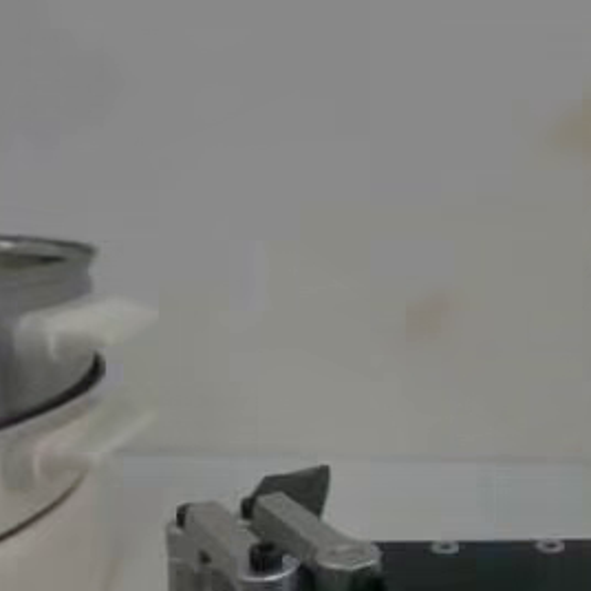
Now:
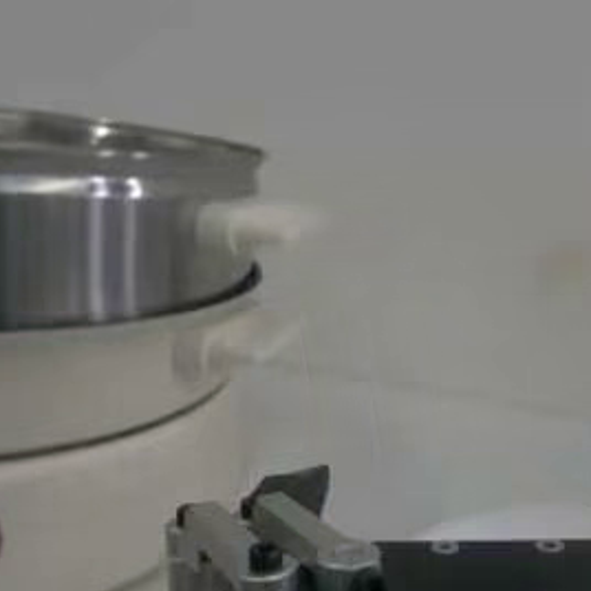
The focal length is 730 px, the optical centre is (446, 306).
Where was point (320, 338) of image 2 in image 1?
[200, 419]
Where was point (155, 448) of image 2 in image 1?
[1, 566]
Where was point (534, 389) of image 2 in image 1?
[418, 441]
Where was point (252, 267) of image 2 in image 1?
[94, 362]
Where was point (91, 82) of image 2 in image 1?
out of view
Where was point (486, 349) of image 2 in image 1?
[365, 408]
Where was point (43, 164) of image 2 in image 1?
out of view
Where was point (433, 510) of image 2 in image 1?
hidden
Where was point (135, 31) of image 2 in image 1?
out of view
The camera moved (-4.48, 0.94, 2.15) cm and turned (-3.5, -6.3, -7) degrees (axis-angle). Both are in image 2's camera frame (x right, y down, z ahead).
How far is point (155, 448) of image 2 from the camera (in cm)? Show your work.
In image 1: (1, 566)
Lens distortion: too large to triangulate
Depth by eye ≈ 35.3 cm
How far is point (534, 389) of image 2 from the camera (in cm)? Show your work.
In image 1: (418, 441)
Lens distortion: small
Corrected for the turn = (418, 441) rotated by (3.5, 6.3, 7) degrees = (485, 396)
Disparity in x = 485 − 534 = -49 px
Pixels from centre = 485 − 446 = 39 px
Depth = (focal length × move right − pixels from centre × move ahead) ÷ disparity = (730 × (-4.48) − 39 × 2.15) ÷ (-49) = (-3270.4 − 83.85) ÷ (-49) = -3354.25 ÷ (-49) = 68.5 cm
